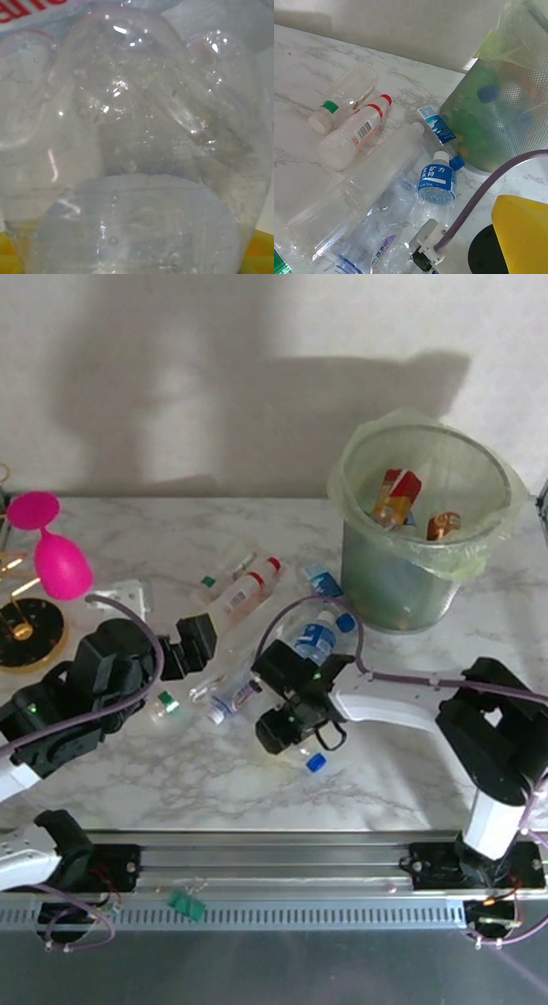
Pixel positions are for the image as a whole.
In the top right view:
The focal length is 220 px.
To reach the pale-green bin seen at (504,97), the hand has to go right.
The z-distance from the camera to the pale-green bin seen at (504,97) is 36.2 centimetres.
